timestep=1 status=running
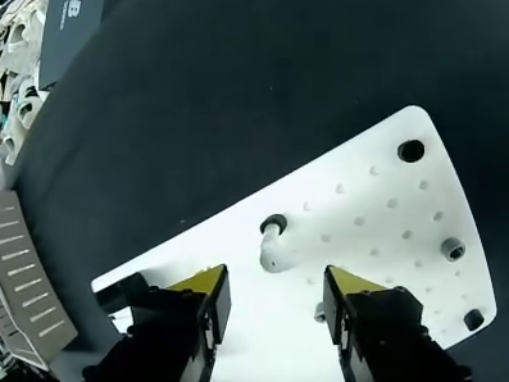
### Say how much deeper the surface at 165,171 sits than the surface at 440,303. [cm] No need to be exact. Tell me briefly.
5 centimeters, approximately.

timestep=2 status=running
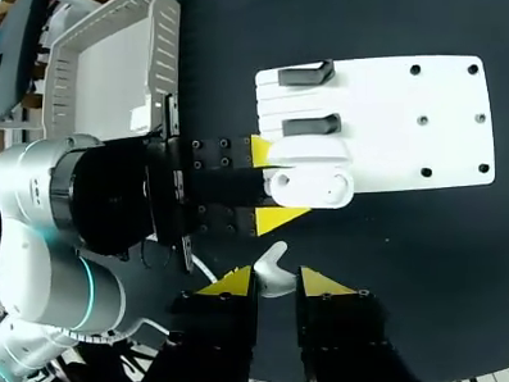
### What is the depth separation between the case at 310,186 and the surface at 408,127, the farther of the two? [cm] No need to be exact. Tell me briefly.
by 11 centimeters

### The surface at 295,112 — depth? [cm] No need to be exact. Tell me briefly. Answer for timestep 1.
About 14 centimeters from the camera.

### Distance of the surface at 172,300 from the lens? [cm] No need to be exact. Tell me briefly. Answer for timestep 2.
Approximately 46 centimeters.

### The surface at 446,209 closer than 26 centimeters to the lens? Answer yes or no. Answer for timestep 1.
Yes.

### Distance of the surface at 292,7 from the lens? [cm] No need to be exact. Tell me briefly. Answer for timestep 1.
Somewhere near 13 centimeters.

